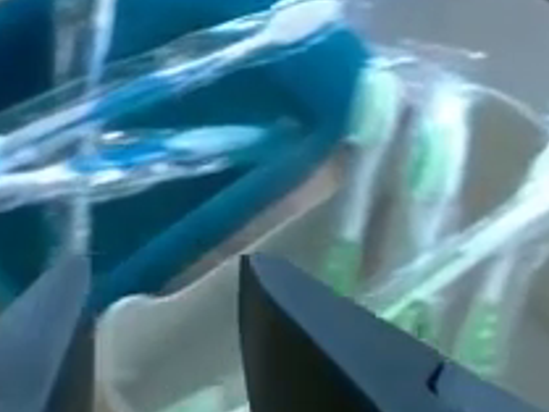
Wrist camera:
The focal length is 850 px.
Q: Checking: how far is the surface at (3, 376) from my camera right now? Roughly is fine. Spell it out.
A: Sixty-nine millimetres
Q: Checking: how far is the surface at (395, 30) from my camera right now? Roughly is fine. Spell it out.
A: One thousand seven hundred seven millimetres
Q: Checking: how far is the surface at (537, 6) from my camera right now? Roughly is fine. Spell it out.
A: One thousand eight hundred thirty-three millimetres
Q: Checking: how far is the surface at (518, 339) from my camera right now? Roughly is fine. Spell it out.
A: Three hundred seventy-six millimetres
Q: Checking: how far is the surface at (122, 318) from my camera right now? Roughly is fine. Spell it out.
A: Two hundred sixty-one millimetres
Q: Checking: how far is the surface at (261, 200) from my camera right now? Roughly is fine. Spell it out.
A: Three hundred thirty-eight millimetres
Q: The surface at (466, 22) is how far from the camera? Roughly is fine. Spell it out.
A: One thousand seven hundred sixty-four millimetres
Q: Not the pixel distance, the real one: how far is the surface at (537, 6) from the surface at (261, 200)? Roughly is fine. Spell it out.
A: One thousand six hundred thirty-six millimetres
